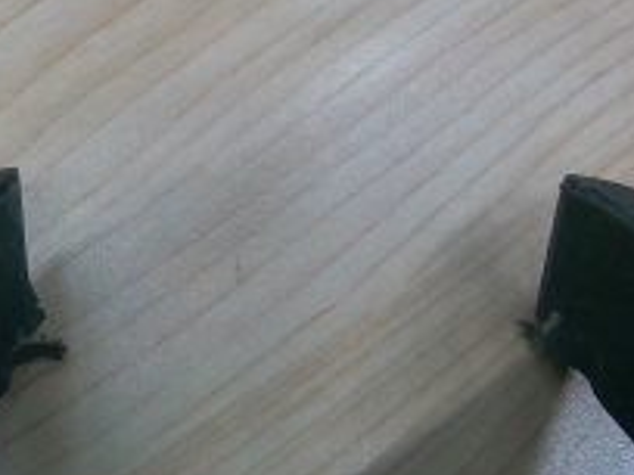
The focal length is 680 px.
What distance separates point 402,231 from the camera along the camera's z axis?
0.368 ft

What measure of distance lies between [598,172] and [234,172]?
6.2 centimetres

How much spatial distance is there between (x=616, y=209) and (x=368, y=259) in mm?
38

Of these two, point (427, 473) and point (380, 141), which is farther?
point (380, 141)

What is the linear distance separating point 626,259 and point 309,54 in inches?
2.62

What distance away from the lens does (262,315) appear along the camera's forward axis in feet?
0.339

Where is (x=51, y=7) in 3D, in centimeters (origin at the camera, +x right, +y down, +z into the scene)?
(-5.1, -4.4, 12.1)

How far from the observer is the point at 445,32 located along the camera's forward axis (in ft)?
0.425

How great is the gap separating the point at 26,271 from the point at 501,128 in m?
0.083

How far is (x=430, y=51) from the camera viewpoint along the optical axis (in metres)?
0.127

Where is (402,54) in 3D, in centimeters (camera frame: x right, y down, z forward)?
(1.5, -3.4, 12.6)

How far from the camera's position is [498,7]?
133 mm

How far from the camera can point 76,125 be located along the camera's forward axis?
0.112m

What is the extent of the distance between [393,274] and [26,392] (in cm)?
5.8

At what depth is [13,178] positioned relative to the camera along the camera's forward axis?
3.25 inches

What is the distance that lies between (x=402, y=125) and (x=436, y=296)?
31 mm

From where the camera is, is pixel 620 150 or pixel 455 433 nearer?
pixel 455 433

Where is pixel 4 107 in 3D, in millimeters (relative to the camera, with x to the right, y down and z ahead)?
(-55, -23, 112)

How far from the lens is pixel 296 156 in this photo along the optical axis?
0.377ft

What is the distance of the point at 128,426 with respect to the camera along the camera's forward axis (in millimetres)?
94

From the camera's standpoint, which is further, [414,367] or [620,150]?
[620,150]
